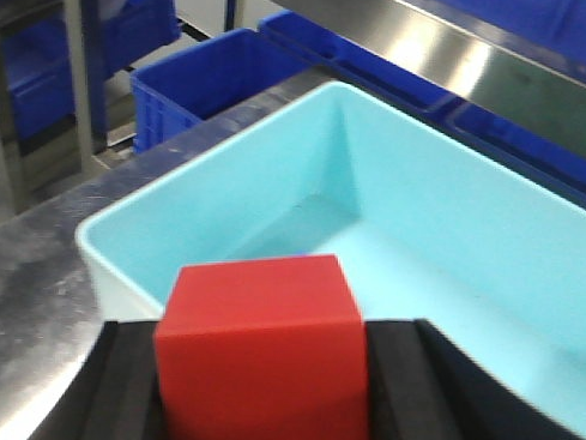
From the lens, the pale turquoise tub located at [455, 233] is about 0.423 m away.
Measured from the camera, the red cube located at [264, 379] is 0.095 m away.
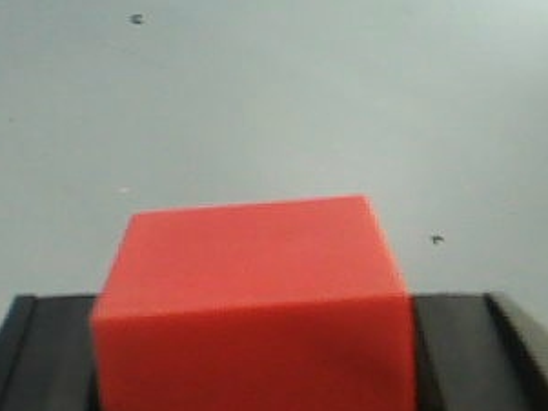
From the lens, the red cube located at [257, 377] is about 0.105 m away.
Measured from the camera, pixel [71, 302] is 0.121 m away.
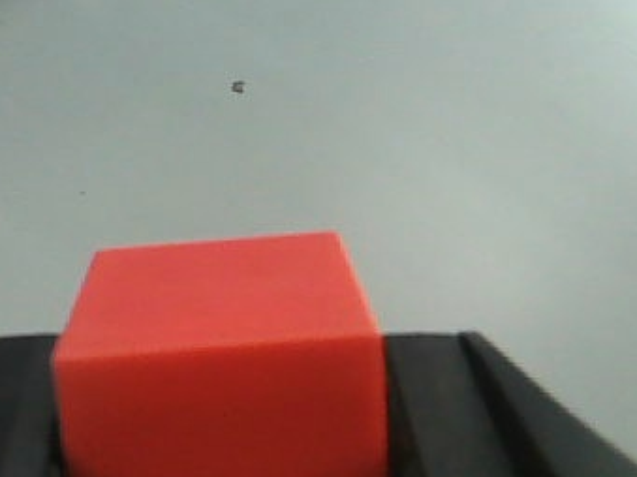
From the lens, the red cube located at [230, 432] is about 0.100 m away.
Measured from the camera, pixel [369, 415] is 0.102 m away.
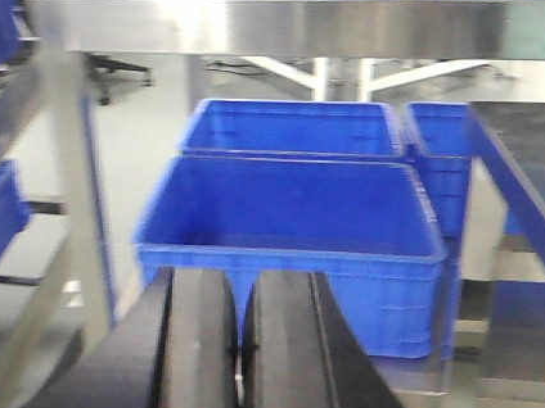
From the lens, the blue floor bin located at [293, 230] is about 1.156 m away.
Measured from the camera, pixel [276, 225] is 1.151 m away.
